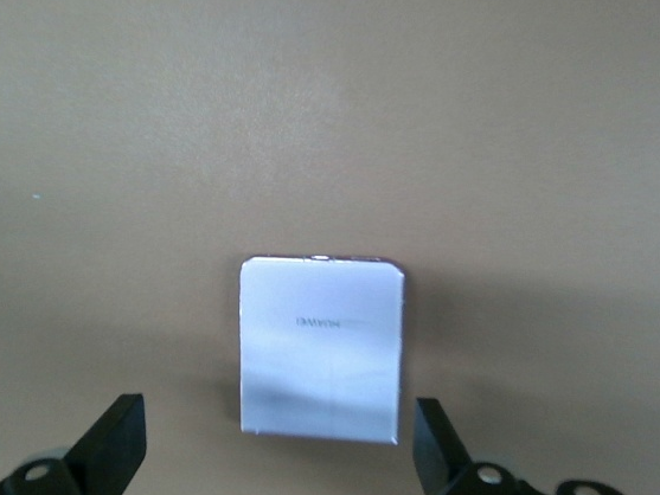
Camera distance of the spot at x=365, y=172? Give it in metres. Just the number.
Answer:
0.214
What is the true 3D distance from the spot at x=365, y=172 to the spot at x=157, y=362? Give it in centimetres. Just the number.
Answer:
14.0
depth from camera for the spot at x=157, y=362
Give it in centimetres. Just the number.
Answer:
22.7
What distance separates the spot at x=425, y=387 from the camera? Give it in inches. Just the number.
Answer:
8.8
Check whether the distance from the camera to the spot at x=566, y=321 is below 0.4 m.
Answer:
Yes.
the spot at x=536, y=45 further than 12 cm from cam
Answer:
Yes.
